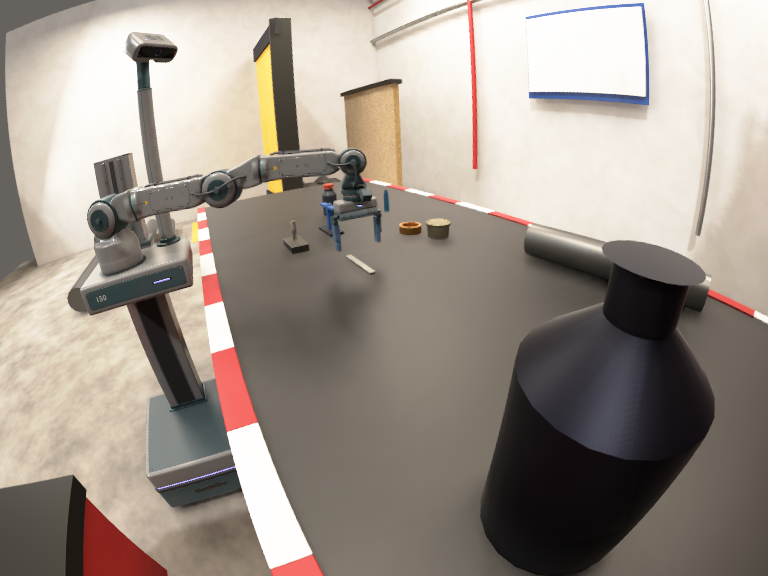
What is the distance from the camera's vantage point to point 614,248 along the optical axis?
0.21 metres

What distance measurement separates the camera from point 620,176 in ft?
9.94

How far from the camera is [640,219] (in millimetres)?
2959

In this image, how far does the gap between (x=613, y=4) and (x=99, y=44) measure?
24.659 ft

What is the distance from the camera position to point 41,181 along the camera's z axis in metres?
3.98

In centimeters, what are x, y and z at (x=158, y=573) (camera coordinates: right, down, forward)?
(-65.0, 82.2, 63.4)

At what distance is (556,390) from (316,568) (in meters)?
0.29

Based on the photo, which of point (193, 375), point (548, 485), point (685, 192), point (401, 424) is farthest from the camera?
point (685, 192)

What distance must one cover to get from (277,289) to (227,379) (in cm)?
36.9

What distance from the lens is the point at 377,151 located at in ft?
15.46

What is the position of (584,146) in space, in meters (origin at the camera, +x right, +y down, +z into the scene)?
(2.239, -1.580, 3.303)

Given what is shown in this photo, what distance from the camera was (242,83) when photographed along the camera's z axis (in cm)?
532.7

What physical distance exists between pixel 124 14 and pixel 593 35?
710.2 cm

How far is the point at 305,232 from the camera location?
1348 millimetres

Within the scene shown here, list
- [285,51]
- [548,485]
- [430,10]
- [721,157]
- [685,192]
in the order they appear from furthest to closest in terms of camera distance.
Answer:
[430,10]
[285,51]
[685,192]
[721,157]
[548,485]

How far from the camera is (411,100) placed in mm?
5799

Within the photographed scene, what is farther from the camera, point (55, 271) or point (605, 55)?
point (55, 271)

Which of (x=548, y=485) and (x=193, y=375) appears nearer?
(x=548, y=485)

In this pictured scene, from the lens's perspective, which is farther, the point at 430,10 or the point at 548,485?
the point at 430,10

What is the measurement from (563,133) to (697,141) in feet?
5.32

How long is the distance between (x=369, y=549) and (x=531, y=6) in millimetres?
4986

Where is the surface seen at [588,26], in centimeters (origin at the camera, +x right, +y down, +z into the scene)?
(212.8, -272.1, 253.9)

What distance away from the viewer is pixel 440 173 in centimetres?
573.4
